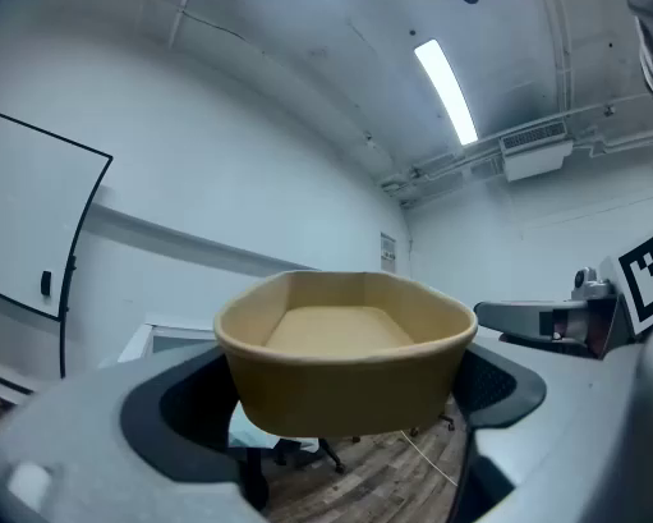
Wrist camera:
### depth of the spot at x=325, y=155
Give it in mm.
2116mm, roughly.

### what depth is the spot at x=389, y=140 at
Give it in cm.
Maybe 217.9cm.

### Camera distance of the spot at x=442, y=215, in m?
Roughly 2.851m from the viewpoint.

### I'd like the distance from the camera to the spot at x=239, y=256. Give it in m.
Around 1.505m.

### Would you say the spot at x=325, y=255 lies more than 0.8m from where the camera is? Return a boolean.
True

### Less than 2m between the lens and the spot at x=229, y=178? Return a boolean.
True

